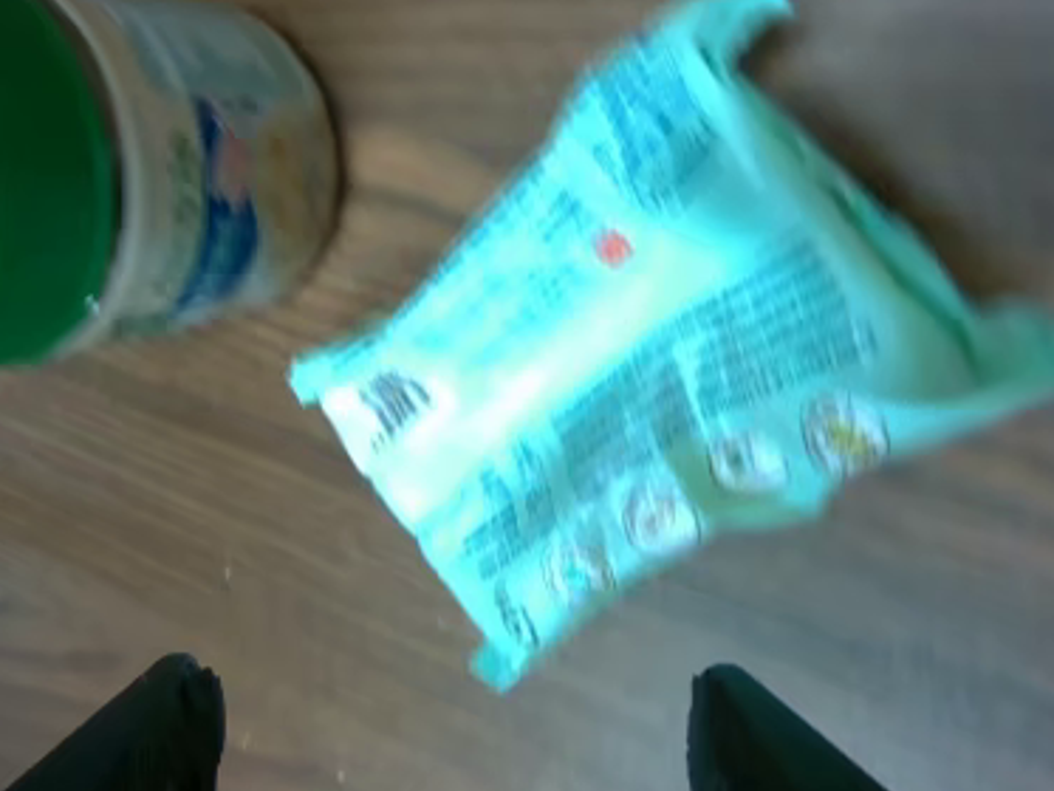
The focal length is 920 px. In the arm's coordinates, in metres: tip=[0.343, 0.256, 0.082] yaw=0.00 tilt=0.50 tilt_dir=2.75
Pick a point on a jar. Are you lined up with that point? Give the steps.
Jar: at (35, 159)
Spot straight below the gripper: (652, 504)
Error right in the picture ≈ -0.081 m
Error up in the picture ≈ 0.054 m
Picture right, in the arm's axes = (cos(yaw), sin(yaw)) = (cos(0.00), sin(0.00)) = (1.000, 0.000)
Picture up, in the arm's axes = (-sin(yaw), cos(yaw)) = (0.000, 1.000)
Move = error right × picture right + error up × picture up = -0.081 × (1.000, 0.000) + 0.054 × (0.000, 1.000) = (-0.081, 0.054) m
Goal = tip + move = (0.343, 0.256) + (-0.081, 0.054) = (0.262, 0.310) m
Length of the move = √((-0.081)² + 0.054²) = 0.097 m
Lined up (within 0.02 m)? 0.097 ≥ 0.02, so no
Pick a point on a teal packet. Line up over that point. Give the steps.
Teal packet: at (688, 337)
Spot straight below the gripper: (652, 504)
Error right in the picture ≈ 0.005 m
Error up in the picture ≈ 0.029 m
Picture right, in the arm's axes = (cos(yaw), sin(yaw)) = (cos(0.00), sin(0.00)) = (1.000, 0.000)
Picture up, in the arm's axes = (-sin(yaw), cos(yaw)) = (0.000, 1.000)
Move = error right × picture right + error up × picture up = 0.005 × (1.000, 0.000) + 0.029 × (0.000, 1.000) = (0.005, 0.029) m
Goal = tip + move = (0.343, 0.256) + (0.005, 0.029) = (0.348, 0.285) m
Length of the move = √(0.005² + 0.029²) = 0.029 m
Lined up to begin with (within 0.02 m)? 0.029 ≥ 0.02, so no
